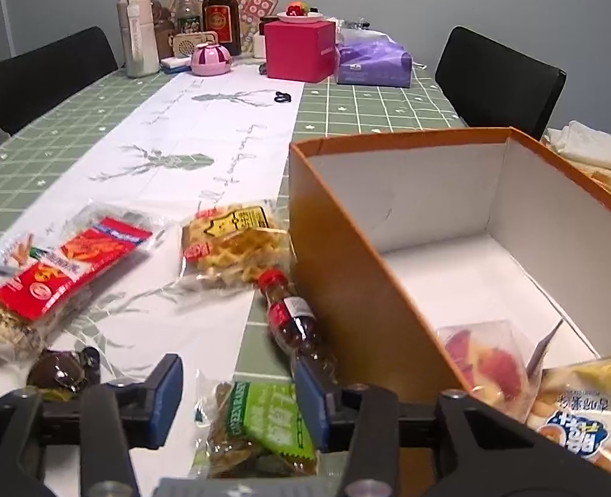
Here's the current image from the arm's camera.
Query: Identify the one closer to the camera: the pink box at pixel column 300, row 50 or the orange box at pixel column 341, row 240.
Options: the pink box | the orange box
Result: the orange box
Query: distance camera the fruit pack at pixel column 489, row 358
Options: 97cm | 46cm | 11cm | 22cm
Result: 22cm
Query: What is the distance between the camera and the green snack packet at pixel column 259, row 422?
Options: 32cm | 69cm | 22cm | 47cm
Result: 22cm
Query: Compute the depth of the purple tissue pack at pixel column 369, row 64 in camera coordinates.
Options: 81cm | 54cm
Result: 81cm
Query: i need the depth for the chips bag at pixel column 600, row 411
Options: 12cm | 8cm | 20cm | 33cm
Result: 20cm
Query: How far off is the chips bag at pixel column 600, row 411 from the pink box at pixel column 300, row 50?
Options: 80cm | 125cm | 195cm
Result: 80cm
